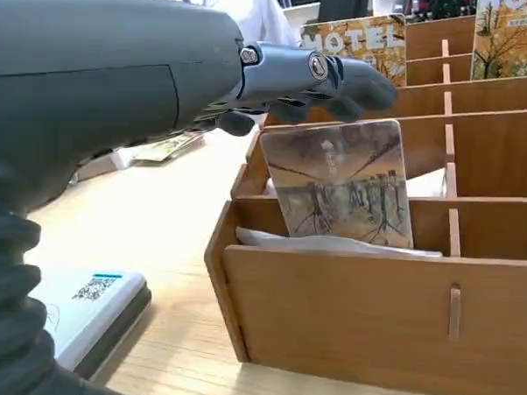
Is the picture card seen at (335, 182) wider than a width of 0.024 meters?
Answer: Yes
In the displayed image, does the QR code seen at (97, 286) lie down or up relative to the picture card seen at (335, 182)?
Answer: down
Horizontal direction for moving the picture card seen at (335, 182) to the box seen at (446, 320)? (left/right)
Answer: right
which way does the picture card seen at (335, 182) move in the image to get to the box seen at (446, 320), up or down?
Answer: down
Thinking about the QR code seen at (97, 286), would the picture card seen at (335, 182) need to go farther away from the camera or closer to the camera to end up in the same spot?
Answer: farther
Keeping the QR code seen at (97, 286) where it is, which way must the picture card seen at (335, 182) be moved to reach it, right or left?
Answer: left
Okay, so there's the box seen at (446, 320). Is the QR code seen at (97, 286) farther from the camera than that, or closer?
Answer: farther
